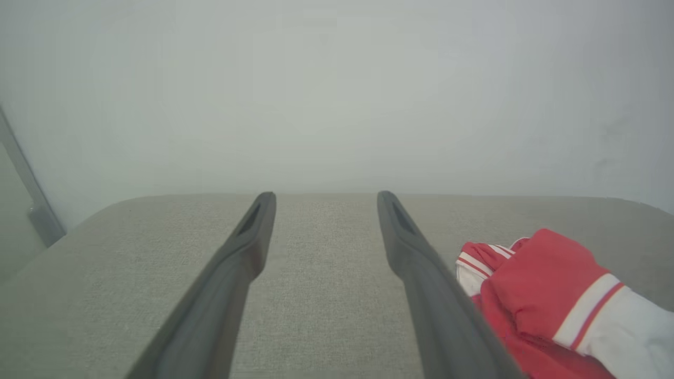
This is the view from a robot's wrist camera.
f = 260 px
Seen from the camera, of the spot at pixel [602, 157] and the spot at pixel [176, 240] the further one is the spot at pixel [602, 157].
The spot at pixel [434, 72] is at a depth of 0.53 meters.
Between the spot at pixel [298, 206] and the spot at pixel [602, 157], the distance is 0.80 meters.
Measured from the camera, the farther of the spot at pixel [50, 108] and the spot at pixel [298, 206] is the spot at pixel [50, 108].
